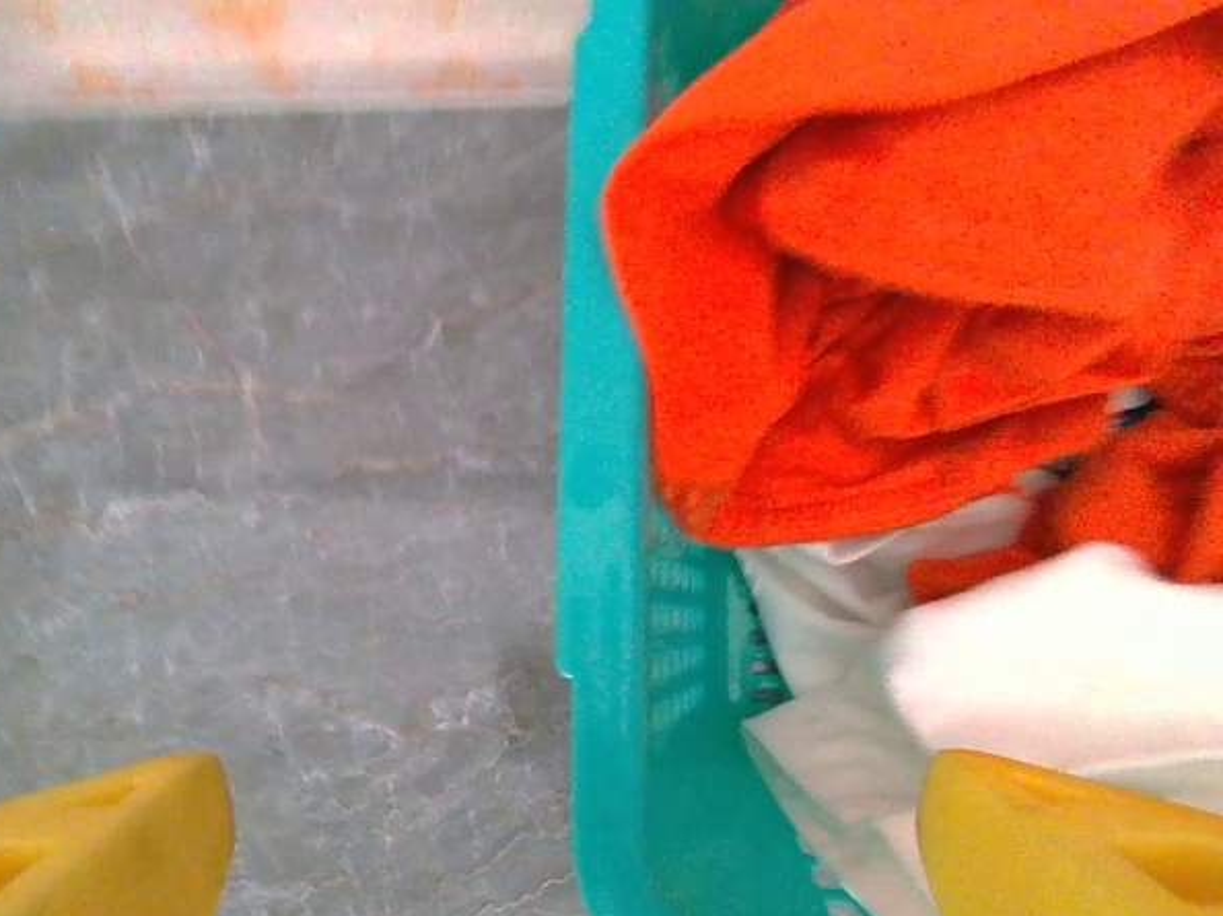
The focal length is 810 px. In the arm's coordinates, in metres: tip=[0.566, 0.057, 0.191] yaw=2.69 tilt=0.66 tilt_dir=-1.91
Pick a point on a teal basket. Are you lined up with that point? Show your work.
Teal basket: at (606, 616)
Spot straight below the gripper: (601, 735)
Gap right in the image ≈ 0.002 m
Gap up in the image ≈ 0.022 m
Image right, in the arm's axes = (cos(yaw), sin(yaw)) = (cos(2.69), sin(2.69)) = (-0.900, 0.436)
Image up, in the arm's axes = (-sin(yaw), cos(yaw)) = (-0.436, -0.900)
Move = gap right · image right + gap up · image up = 0.002 · (-0.900, 0.436) + 0.022 · (-0.436, -0.900) = (-0.011, -0.019) m
New position = tip + move = (0.566, 0.057) + (-0.011, -0.019) = (0.555, 0.038) m
Length of the move = √((-0.011)² + (-0.019)²) = 0.022 m
Lined up (within 0.02 m)? 0.022 ≥ 0.02, so no
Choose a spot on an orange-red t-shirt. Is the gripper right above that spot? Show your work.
Orange-red t-shirt: at (935, 268)
Spot straight below the gripper: (601, 735)
Gap right in the image ≈ 0.064 m
Gap up in the image ≈ 0.086 m
Image right, in the arm's axes = (cos(yaw), sin(yaw)) = (cos(2.69), sin(2.69)) = (-0.900, 0.436)
Image up, in the arm's axes = (-sin(yaw), cos(yaw)) = (-0.436, -0.900)
Move = gap right · image right + gap up · image up = 0.064 · (-0.900, 0.436) + 0.086 · (-0.436, -0.900) = (-0.095, -0.049) m
New position = tip + move = (0.566, 0.057) + (-0.095, -0.049) = (0.471, 0.008) m
Length of the move = √((-0.095)² + (-0.049)²) = 0.107 m
Lined up (within 0.02 m)? 0.107 ≥ 0.02, so no
